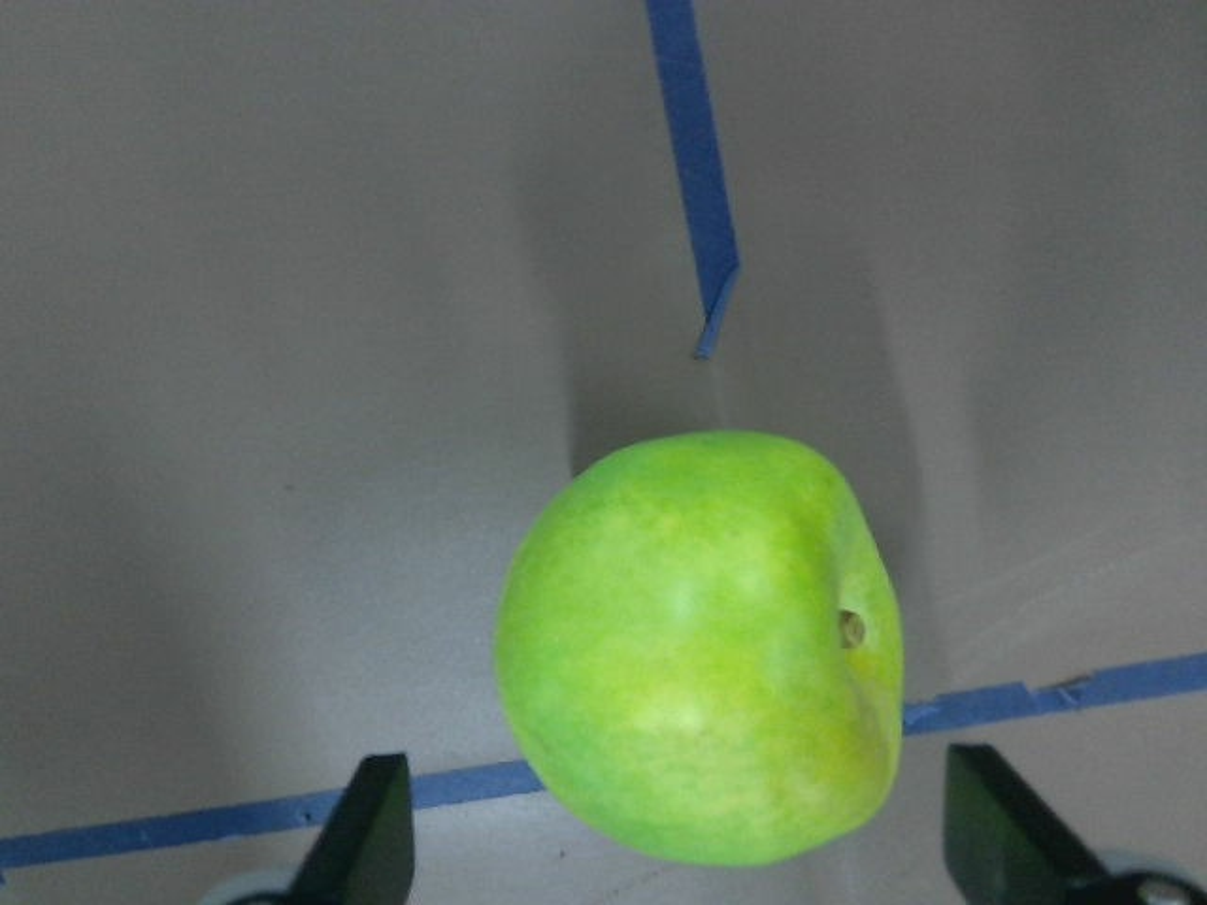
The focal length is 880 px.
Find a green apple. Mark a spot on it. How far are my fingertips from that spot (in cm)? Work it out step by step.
Where the fingertips would meet: pixel (671, 768), depth ≈ 16.0 cm
Green apple: pixel (698, 641), depth ≈ 14.6 cm
Ahead = object depth - fingertip depth = 14.6 - 16.0 = -1.4 cm
Right of the fingertips ≈ 0.3 cm
Down from the fingertips ≈ -2.6 cm
Distance = √(ahead² + right² + down²) = √((-1.4)² + 0.3² + (-2.6)²) = 3.0 cm
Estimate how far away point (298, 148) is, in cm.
20.1
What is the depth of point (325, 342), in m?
0.210
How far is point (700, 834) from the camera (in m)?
0.149
